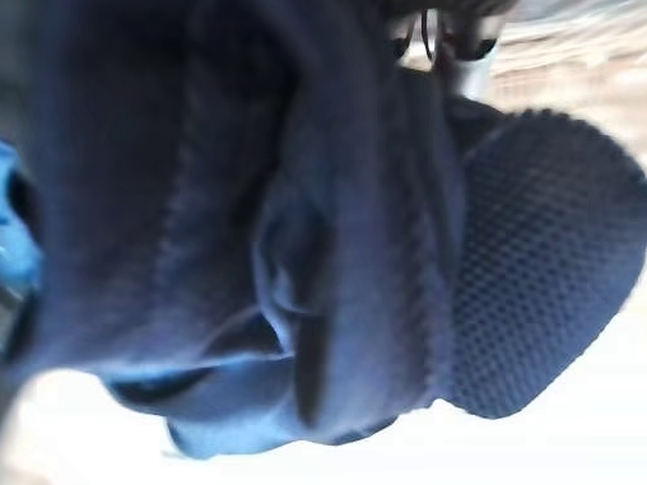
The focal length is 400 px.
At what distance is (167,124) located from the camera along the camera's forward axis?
2.45 inches

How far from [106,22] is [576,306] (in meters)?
0.088

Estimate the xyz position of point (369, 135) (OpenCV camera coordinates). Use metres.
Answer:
(0.007, -0.017, 0.061)

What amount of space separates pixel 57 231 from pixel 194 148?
27 mm

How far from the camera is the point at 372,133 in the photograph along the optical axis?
0.201 feet

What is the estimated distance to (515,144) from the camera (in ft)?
0.233

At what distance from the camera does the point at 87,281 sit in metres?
0.068

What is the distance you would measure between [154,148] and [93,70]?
0.014m

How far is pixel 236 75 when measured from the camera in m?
0.062

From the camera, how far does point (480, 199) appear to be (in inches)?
2.84

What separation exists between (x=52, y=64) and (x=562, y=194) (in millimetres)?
83

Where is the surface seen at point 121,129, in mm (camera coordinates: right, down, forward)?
(-32, -18, 63)

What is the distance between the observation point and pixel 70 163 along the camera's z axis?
0.208 ft

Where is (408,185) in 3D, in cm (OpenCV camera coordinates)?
(1.4, -0.9, 6.5)

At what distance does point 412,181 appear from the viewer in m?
0.065

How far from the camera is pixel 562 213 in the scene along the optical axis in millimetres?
68

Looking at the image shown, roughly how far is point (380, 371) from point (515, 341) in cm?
2.5
